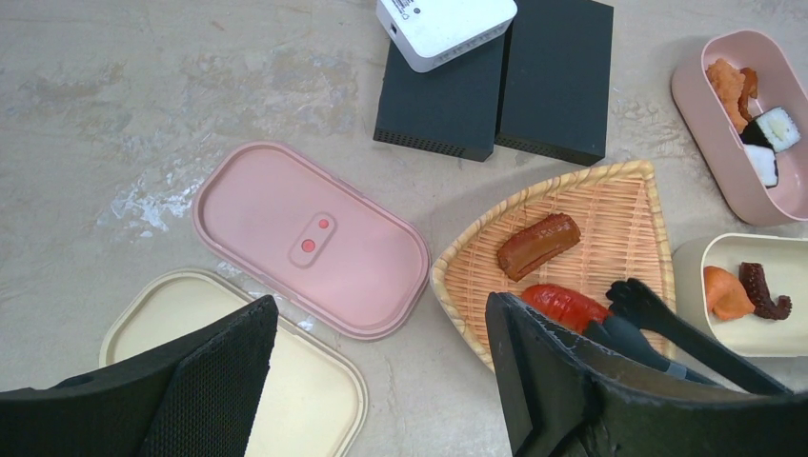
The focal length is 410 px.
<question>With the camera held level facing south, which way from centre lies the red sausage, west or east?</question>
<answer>west</answer>
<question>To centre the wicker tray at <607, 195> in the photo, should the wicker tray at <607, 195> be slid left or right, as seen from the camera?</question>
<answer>left</answer>
